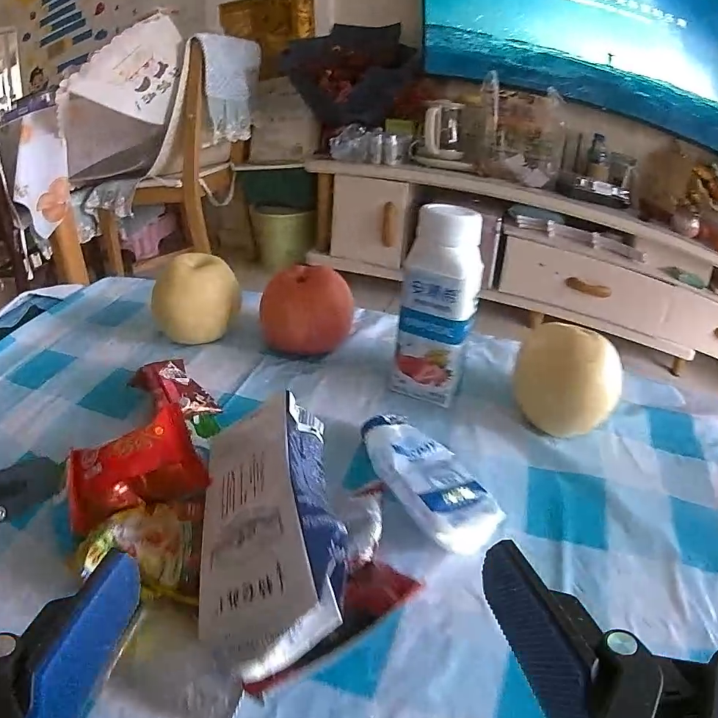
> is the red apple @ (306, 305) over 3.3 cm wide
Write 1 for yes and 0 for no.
1
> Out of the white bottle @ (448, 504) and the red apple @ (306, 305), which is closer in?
The white bottle.
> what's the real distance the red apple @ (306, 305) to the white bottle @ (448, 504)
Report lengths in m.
Approx. 0.189 m.
